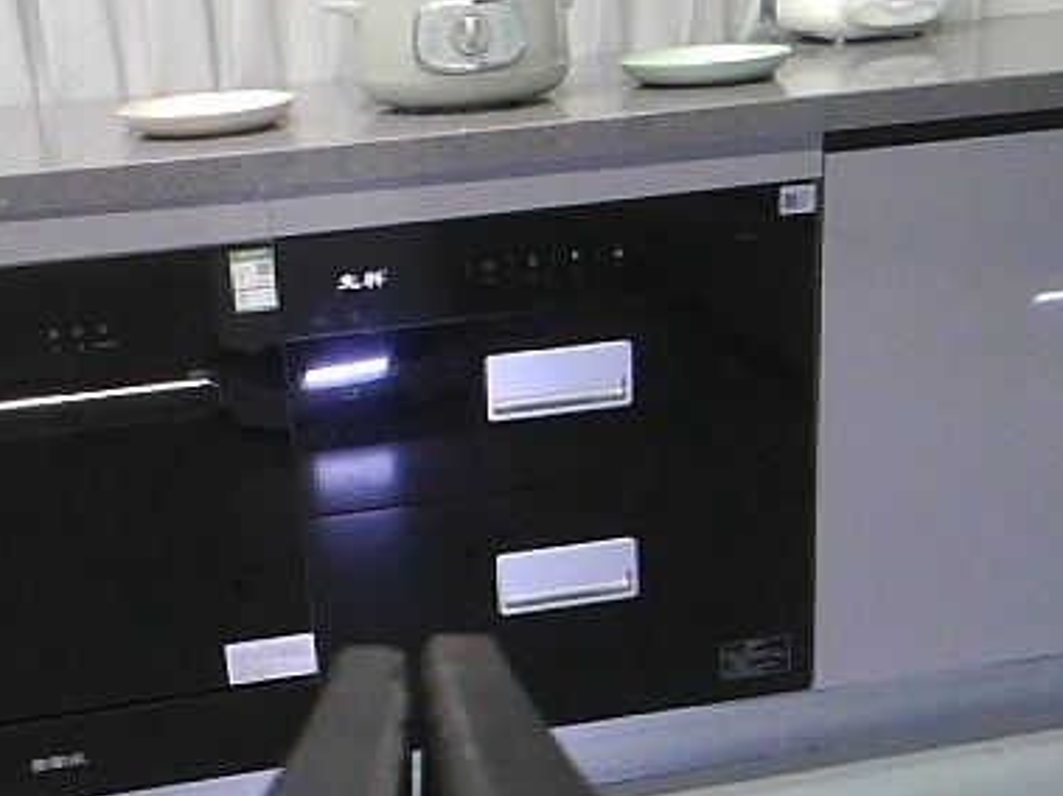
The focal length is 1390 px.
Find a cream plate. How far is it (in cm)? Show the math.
Location: (203, 110)
Edges: (122, 120), (287, 107)
Size in the image = sqrt((287 - 122)**2 + (120 - 107)**2) = 166 px
Real size ~ 17.5 cm
Distance from the camera = focal length * real size / size in the image = 1390 * 17.5 / 166 = 146.5 cm
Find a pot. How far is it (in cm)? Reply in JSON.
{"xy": [447, 46], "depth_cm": 146.2}
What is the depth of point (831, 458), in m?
1.577
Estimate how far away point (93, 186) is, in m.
1.346
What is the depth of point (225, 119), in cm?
145.4
